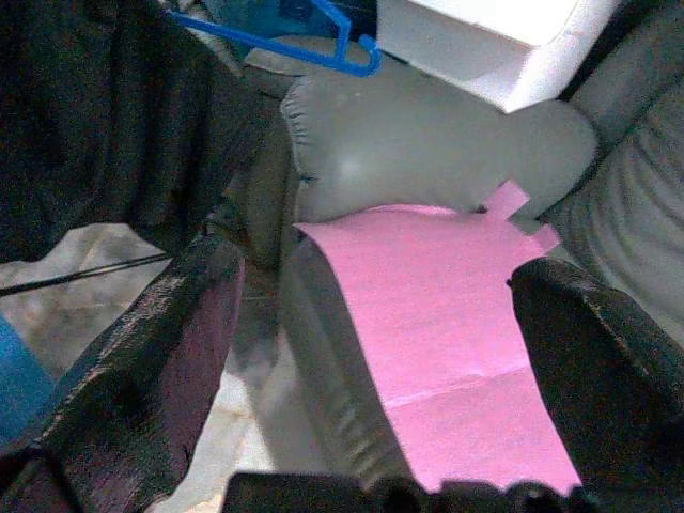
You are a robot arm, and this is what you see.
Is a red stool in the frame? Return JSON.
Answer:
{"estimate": false}
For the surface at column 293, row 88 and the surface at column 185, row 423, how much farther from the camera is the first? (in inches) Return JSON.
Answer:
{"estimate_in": 18.8}
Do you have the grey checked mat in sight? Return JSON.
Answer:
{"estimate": false}
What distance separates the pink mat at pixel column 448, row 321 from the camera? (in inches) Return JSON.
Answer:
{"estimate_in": 20.2}
